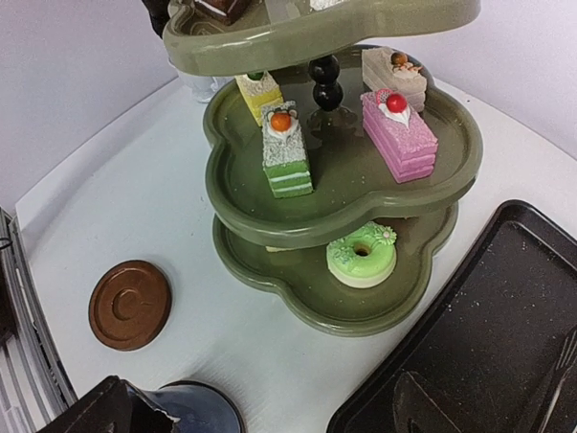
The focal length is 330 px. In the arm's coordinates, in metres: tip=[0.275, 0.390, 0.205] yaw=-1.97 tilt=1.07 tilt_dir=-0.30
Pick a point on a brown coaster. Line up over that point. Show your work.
Brown coaster: pixel (131, 297)
Spot straight below the gripper: (306, 416)
Error right in the picture ≈ -0.190 m
Error up in the picture ≈ 0.129 m
Picture right, in the arm's axes = (cos(yaw), sin(yaw)) = (cos(-1.97), sin(-1.97)) = (-0.389, -0.921)
Picture up, in the arm's axes = (-sin(yaw), cos(yaw)) = (0.921, -0.389)
Move = error right × picture right + error up × picture up = -0.190 × (-0.389, -0.921) + 0.129 × (0.921, -0.389) = (0.193, 0.125) m
New position = tip + move = (0.275, 0.390) + (0.193, 0.125) = (0.468, 0.515) m
Length of the move = √(0.193² + 0.125²) = 0.230 m
Lined up to begin with (within 0.02 m)? 0.230 ≥ 0.02, so no
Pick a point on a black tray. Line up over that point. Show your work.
Black tray: pixel (486, 342)
Spot straight below the gripper: (306, 416)
Error right in the picture ≈ 0.182 m
Error up in the picture ≈ 0.041 m
Picture right, in the arm's axes = (cos(yaw), sin(yaw)) = (cos(-1.97), sin(-1.97)) = (-0.389, -0.921)
Picture up, in the arm's axes = (-sin(yaw), cos(yaw)) = (0.921, -0.389)
Move = error right × picture right + error up × picture up = 0.182 × (-0.389, -0.921) + 0.041 × (0.921, -0.389) = (-0.033, -0.184) m
New position = tip + move = (0.275, 0.390) + (-0.033, -0.184) = (0.242, 0.206) m
Length of the move = √((-0.033)² + (-0.184)²) = 0.187 m
Lined up to begin with (within 0.02 m)? 0.187 ≥ 0.02, so no
